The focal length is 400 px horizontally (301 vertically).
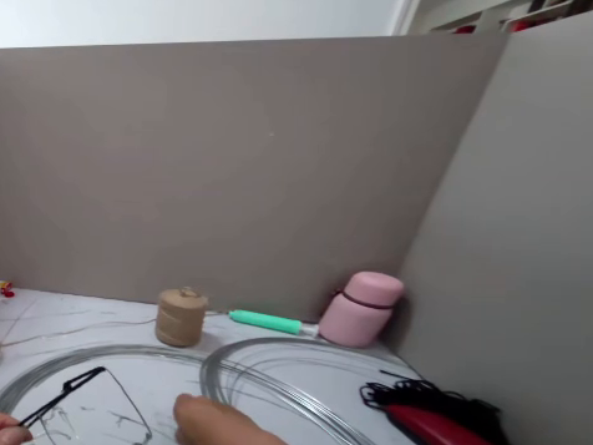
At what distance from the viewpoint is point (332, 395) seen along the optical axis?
2.145 ft

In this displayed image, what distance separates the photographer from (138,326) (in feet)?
2.25

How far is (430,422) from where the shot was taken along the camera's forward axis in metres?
0.62

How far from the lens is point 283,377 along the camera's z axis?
659 mm

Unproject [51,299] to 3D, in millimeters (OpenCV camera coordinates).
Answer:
(-437, 210, 711)

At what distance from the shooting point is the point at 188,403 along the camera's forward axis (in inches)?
17.01

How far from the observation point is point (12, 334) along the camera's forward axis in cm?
54.1

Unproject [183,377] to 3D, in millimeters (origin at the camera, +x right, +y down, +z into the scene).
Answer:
(-132, 293, 571)

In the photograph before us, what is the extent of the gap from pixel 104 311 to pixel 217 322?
0.706 feet

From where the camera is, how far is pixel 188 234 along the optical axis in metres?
1.06

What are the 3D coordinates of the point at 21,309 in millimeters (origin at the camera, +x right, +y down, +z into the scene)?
(-459, 223, 631)

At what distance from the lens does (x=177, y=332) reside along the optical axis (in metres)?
0.65

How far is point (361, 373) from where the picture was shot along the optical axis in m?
0.74
